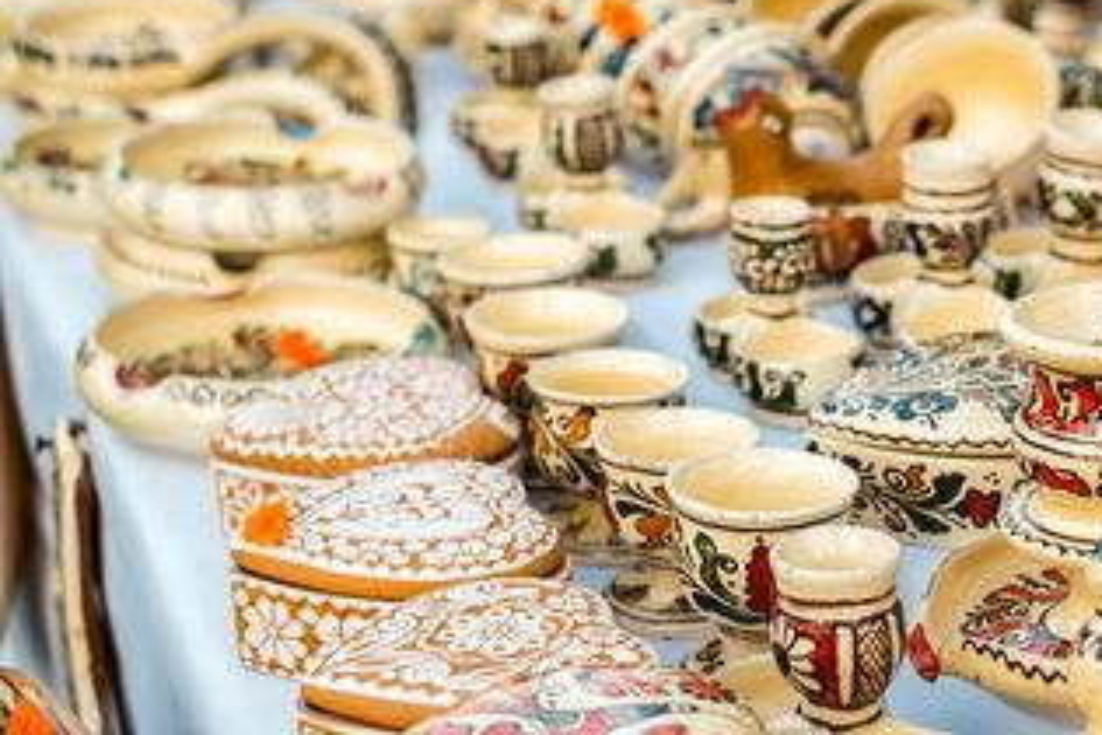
quick q: the ceramic tray at column 236, row 351 under 0.87 meters from the cam?
=> no
depth check: the surface at column 369, row 222 vs the surface at column 341, row 722, which is farther
=> It would be the surface at column 369, row 222.
How far away does the surface at column 739, row 481 sit from the point where this was shot? [metres]
=> 1.12 meters or so.
What is the depth value of the surface at column 267, row 341? [metres]
=> I'd say 1.42 meters.
How much is the distance from the surface at column 341, row 722 to the surface at column 267, row 341? [metres]
=> It comes to 0.41 meters.
How much is the distance from the surface at column 369, row 222 to the ceramic tray at column 236, row 351? [metres]
=> That's roughly 0.08 meters.
